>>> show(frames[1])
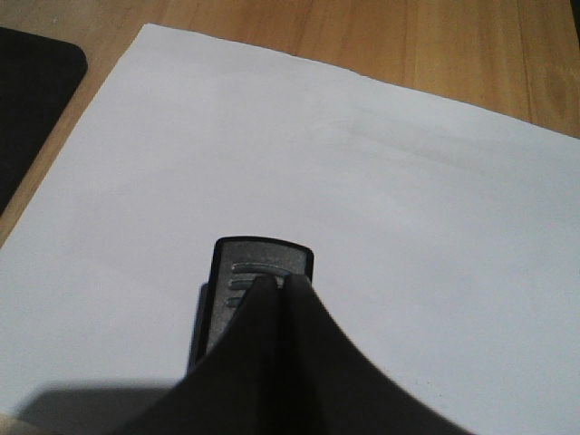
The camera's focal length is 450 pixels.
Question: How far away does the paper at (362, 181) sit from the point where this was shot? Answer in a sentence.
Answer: Its depth is about 239 mm.

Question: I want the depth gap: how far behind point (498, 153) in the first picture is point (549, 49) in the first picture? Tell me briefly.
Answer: Looks like 48 mm.

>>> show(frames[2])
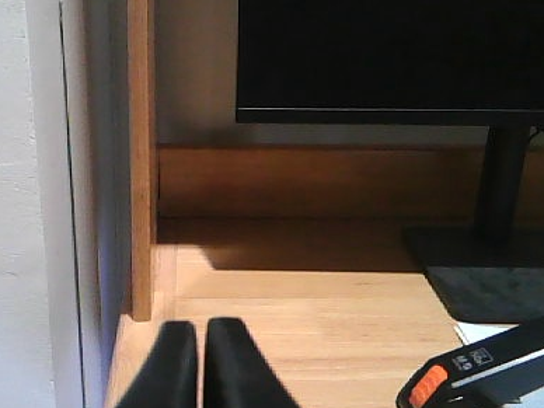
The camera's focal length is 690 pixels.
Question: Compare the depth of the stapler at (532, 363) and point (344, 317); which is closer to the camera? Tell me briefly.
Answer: Should be the stapler at (532, 363).

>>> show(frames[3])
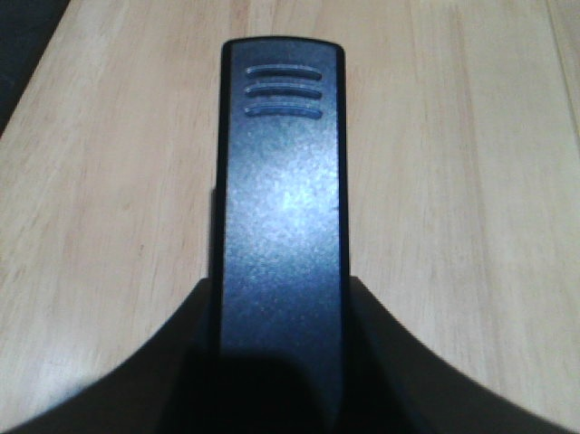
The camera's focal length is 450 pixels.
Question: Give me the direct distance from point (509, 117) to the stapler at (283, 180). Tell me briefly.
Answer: Roughly 160 mm in a straight line.

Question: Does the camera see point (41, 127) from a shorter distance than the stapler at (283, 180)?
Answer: No.

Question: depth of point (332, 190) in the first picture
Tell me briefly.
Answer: Maybe 235 mm.

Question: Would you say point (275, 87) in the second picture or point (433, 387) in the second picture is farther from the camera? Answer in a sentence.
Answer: That's point (275, 87) in the second picture.

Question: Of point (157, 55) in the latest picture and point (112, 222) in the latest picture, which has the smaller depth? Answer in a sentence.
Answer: The closer one is point (112, 222) in the latest picture.

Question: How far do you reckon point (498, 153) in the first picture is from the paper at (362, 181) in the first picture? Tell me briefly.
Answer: Roughly 84 mm in a straight line.

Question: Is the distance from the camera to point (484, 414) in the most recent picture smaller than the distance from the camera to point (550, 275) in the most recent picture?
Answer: Yes.

